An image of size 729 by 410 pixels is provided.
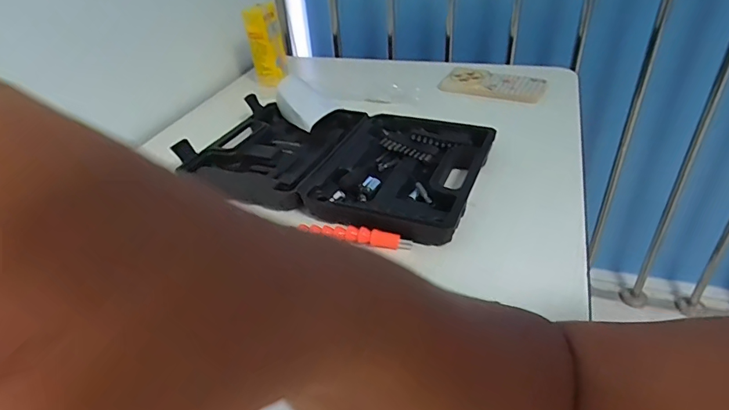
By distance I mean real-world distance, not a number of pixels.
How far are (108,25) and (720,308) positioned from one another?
1.84 meters

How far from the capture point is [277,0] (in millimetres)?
1011

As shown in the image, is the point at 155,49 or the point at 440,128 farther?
the point at 155,49

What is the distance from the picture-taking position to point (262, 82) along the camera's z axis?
834 mm

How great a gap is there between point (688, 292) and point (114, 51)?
1758mm

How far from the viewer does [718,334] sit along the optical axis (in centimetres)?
21.0

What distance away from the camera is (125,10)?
4.204ft

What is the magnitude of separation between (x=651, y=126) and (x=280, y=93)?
0.78 metres

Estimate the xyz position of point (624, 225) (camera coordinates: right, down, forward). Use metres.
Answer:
(0.669, 0.051, 1.173)

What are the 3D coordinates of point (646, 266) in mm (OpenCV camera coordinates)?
(751, 163, 1215)

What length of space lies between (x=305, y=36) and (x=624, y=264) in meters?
1.05

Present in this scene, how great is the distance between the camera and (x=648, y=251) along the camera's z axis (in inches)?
47.13

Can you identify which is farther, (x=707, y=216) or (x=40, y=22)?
(x=40, y=22)

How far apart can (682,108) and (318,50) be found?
0.80m

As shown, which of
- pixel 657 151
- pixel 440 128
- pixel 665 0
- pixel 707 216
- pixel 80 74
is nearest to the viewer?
pixel 440 128

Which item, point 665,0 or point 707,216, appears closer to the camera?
point 665,0

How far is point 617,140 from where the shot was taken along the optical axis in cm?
98.6

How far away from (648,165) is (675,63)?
0.964 ft

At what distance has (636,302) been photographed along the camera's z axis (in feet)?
3.94

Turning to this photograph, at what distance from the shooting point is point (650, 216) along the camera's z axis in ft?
3.76

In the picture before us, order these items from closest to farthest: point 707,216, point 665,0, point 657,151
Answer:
1. point 665,0
2. point 657,151
3. point 707,216

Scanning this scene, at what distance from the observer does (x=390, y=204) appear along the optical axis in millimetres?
488

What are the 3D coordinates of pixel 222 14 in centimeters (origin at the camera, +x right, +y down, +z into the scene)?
(-38.1, -50.8, 122.0)
